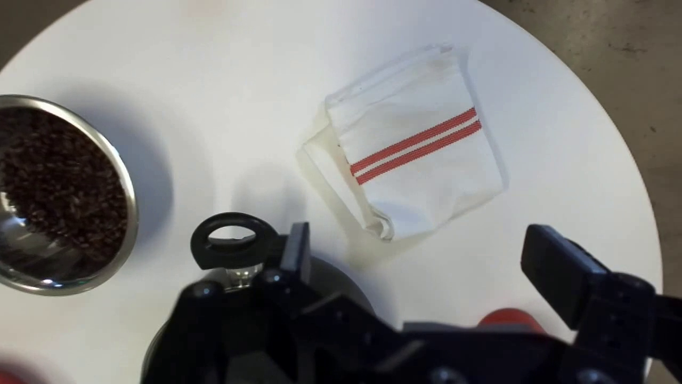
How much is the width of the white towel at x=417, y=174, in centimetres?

17.6 centimetres

